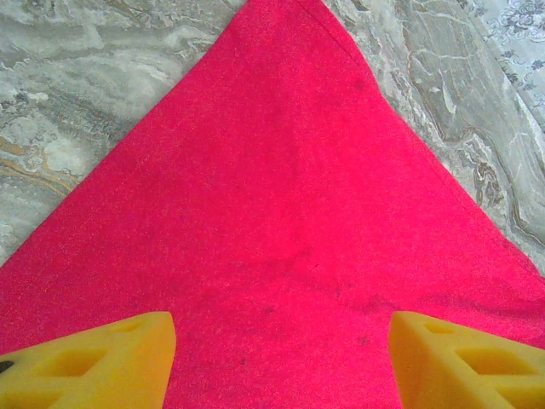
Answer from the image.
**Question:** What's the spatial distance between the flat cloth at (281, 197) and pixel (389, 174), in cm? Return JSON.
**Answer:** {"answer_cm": 9.9}

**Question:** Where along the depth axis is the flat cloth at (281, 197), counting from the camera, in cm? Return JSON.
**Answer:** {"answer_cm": 21.2}

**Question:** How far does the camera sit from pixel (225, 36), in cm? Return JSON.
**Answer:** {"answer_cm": 20.3}

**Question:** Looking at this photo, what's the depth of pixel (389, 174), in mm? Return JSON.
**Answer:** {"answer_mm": 259}

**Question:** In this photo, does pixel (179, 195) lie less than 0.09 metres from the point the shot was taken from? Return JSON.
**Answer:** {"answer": false}

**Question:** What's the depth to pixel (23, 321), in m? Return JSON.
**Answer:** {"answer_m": 0.144}

